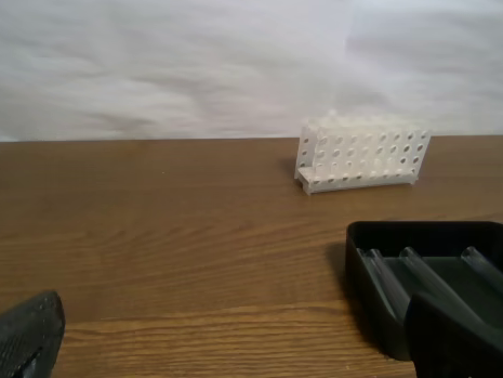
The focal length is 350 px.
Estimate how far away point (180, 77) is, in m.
0.577
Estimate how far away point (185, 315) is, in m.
0.303
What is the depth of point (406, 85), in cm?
63.6
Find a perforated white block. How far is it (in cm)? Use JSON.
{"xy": [360, 152], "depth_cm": 47.5}
